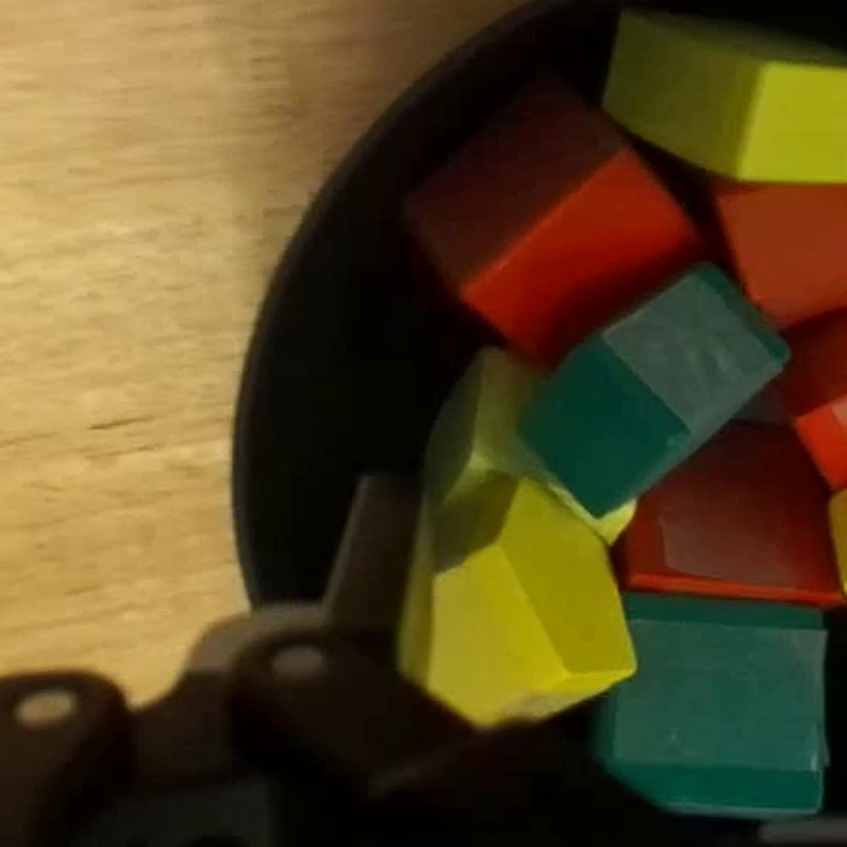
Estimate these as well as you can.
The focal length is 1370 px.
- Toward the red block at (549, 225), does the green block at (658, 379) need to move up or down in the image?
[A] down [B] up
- B
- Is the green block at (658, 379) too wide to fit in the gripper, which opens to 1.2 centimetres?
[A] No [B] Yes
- B
